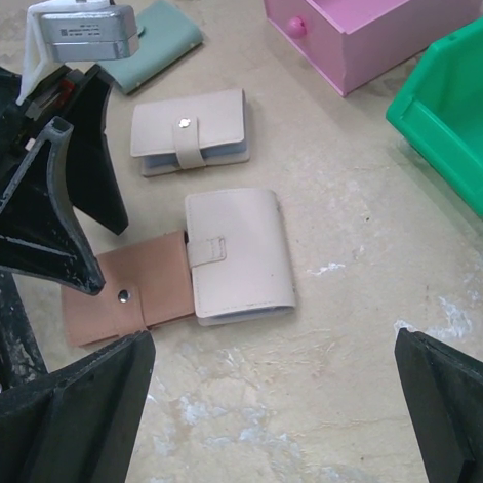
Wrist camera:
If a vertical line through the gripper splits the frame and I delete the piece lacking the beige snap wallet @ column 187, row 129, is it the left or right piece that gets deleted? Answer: Right.
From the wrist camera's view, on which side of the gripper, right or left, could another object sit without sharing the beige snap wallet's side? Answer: Right.
